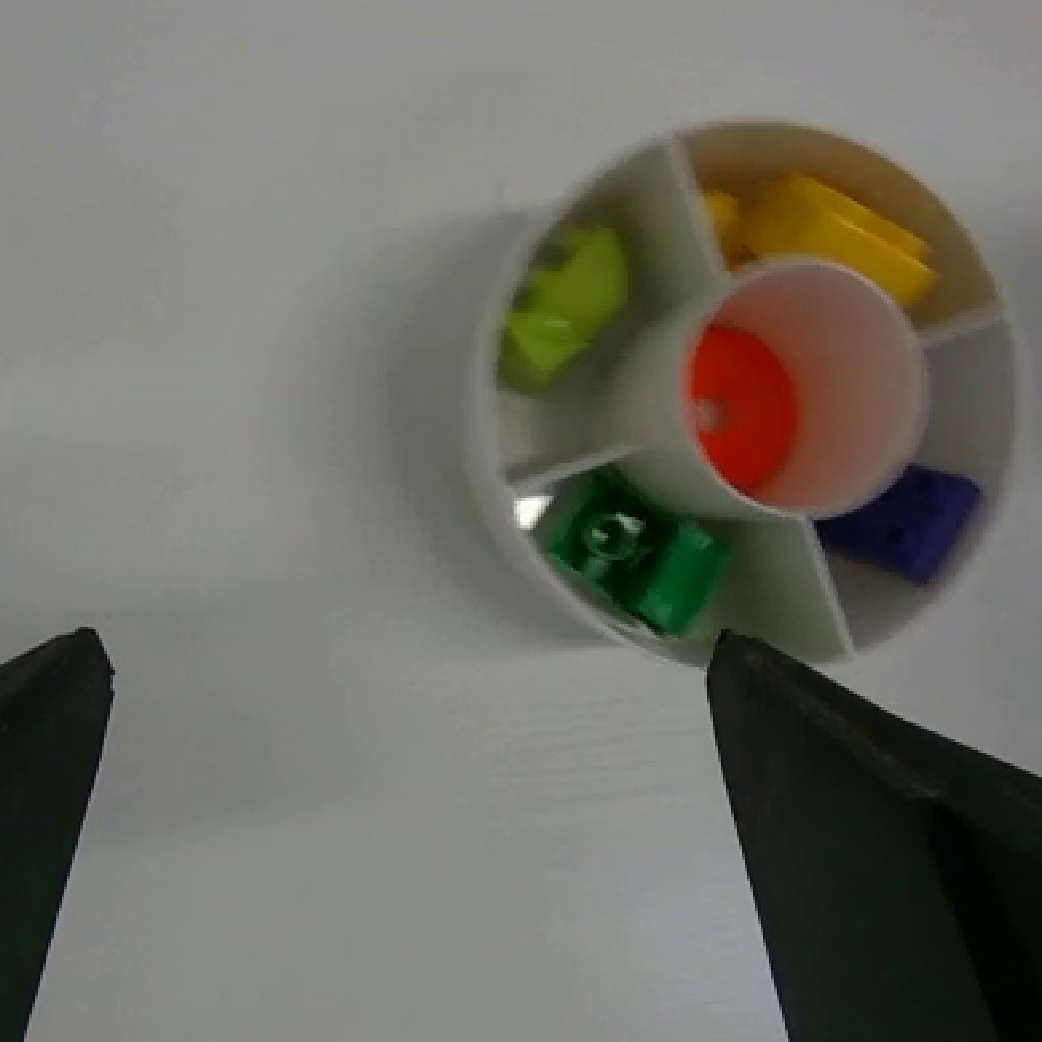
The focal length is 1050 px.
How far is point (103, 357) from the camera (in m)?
0.35
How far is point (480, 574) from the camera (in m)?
0.36
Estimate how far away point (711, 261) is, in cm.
27.5
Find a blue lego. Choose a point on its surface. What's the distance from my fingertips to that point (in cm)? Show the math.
Where the fingertips would meet: pixel (404, 659), depth ≈ 14.9 cm
Blue lego: pixel (909, 529), depth ≈ 29.1 cm
Forward = object depth - fingertip depth = 29.1 - 14.9 = 14.2 cm
Right of the fingertips ≈ 13.4 cm
Down from the fingertips ≈ -1.8 cm
Straight-line distance = √(forward² + right² + down²) = √(14.2² + 13.4² + (-1.8)²) = 19.6 cm
